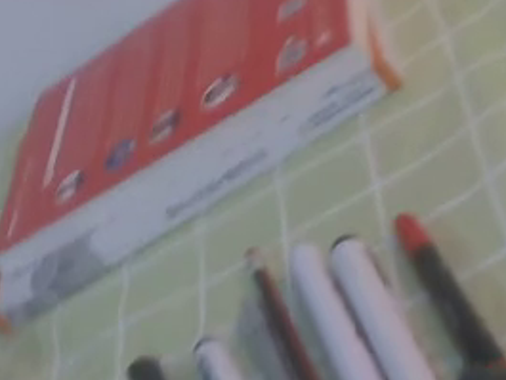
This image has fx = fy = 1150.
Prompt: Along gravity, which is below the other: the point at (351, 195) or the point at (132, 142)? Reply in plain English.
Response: It's the point at (351, 195).

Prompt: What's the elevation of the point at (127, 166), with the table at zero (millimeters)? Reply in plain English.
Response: Its height is 29 millimeters.

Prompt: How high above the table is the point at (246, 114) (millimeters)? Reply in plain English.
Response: Its height is 28 millimeters.

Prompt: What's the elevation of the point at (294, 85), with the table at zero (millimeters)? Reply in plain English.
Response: It's 28 millimeters up.

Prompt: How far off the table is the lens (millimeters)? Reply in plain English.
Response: The camera is at 280 millimeters.

